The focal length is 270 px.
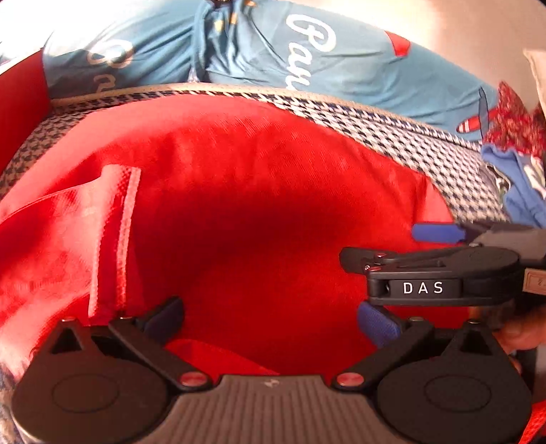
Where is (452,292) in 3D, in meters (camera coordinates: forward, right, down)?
(0.103, 0.086, 0.032)

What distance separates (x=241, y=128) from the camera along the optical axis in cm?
19.2

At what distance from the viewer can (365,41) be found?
0.366 meters

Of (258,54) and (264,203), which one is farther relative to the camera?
(258,54)

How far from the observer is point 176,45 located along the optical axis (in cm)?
32.4

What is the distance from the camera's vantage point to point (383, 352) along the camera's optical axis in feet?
0.223

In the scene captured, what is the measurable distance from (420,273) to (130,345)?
0.413 ft

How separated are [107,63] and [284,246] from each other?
399 millimetres

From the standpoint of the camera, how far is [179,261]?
167 mm

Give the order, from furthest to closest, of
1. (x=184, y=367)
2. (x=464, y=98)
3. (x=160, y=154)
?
(x=464, y=98), (x=160, y=154), (x=184, y=367)

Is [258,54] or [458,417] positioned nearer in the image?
[458,417]

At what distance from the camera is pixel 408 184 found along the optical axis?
25.5 cm

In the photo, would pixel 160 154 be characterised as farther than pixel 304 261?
No

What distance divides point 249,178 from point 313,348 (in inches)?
4.90

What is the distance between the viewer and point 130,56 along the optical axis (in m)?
0.314

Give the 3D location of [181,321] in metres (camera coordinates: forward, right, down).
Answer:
(0.125, -0.047, 0.050)

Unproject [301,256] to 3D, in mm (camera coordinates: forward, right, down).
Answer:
(196, 21, 25)

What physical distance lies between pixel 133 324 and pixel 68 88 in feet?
1.468

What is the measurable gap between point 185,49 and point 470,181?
499 millimetres

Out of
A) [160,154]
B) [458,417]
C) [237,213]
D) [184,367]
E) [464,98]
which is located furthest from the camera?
[464,98]

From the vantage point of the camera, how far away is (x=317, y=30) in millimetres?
348

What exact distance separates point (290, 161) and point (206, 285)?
0.110 meters

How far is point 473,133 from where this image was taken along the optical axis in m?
0.485
